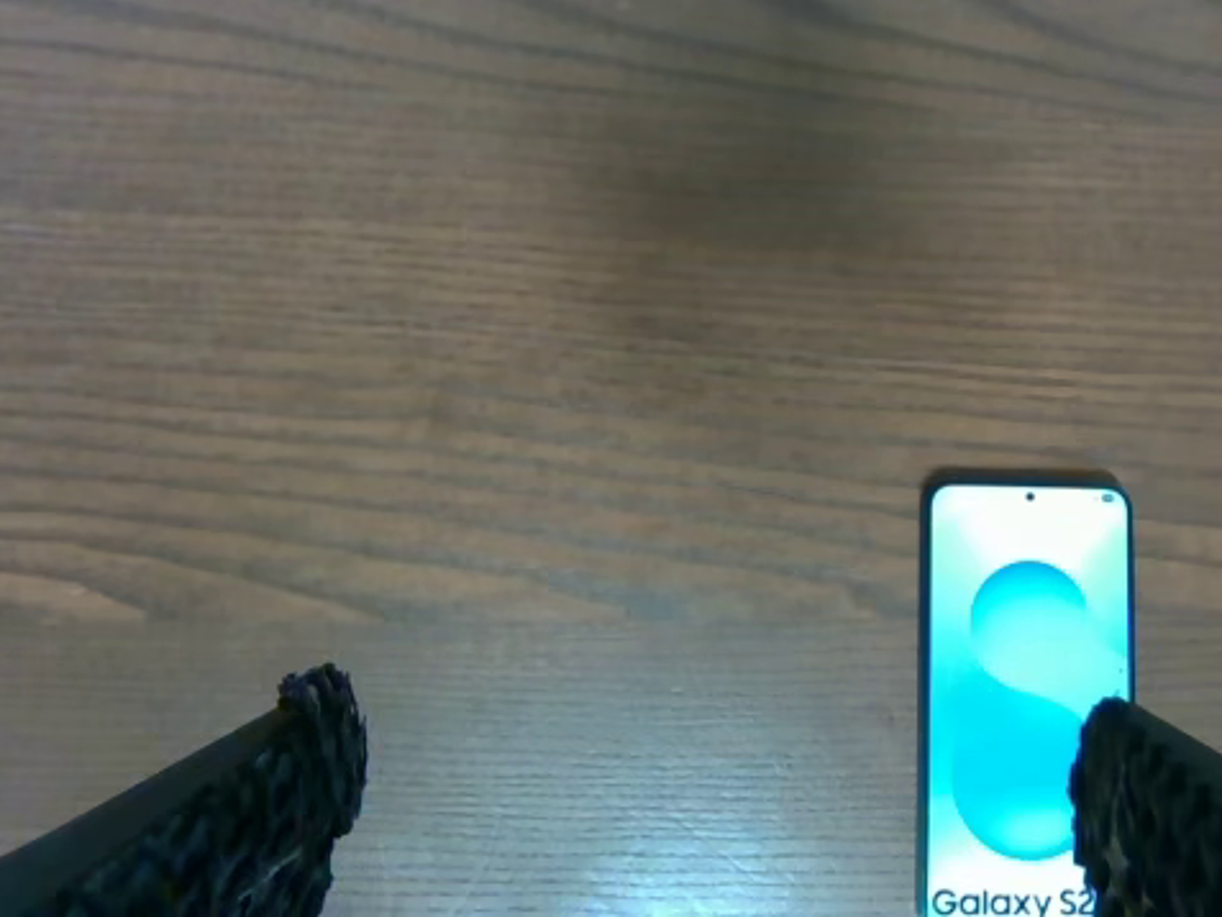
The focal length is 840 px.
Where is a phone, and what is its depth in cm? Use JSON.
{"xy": [1028, 531], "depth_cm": 29.1}
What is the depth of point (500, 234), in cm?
29.7
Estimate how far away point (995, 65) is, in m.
0.32
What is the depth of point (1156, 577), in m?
0.30
